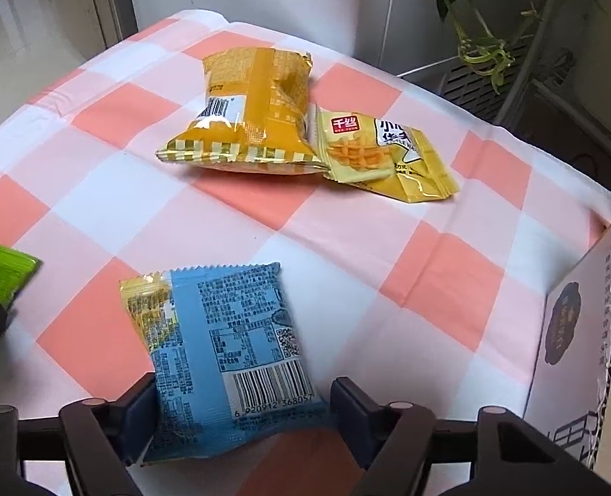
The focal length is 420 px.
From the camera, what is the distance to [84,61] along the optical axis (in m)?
0.797

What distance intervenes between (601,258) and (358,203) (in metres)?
0.126

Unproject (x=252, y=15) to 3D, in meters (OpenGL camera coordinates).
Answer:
(-0.046, 0.236, -0.380)

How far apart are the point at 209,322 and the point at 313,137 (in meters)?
0.131

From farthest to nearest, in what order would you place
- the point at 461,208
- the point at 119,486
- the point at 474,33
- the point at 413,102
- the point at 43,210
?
the point at 474,33
the point at 413,102
the point at 461,208
the point at 43,210
the point at 119,486

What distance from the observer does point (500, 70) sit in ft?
0.721

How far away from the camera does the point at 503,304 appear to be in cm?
19.7

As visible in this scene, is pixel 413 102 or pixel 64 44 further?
pixel 64 44

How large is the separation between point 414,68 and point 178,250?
1.017ft

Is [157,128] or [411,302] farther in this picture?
[157,128]

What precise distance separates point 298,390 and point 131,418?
0.213 ft

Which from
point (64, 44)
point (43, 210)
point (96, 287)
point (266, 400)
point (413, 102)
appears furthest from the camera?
point (64, 44)

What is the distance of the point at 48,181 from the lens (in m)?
0.212

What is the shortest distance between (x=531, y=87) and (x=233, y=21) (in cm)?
36.2

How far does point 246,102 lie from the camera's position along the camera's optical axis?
19.7 centimetres

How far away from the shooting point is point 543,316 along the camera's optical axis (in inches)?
7.75

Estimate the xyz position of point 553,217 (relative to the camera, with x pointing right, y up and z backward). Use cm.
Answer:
(16.4, 2.3, -24.5)

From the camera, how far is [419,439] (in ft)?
0.259

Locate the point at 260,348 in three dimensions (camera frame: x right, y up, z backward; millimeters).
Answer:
(-15, -34, -141)

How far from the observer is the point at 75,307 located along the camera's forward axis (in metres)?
0.170

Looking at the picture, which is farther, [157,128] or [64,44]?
[64,44]

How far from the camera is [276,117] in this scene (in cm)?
19.7

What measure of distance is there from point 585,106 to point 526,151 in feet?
0.823
